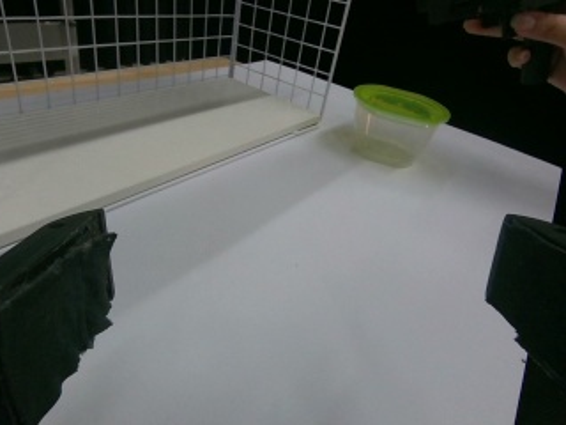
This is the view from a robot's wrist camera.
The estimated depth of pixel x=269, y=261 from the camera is 26.3 cm.
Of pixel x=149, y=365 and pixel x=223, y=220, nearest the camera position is pixel x=149, y=365.
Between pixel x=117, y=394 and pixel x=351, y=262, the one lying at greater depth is pixel x=351, y=262.
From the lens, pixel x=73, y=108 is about 36.1 cm away.
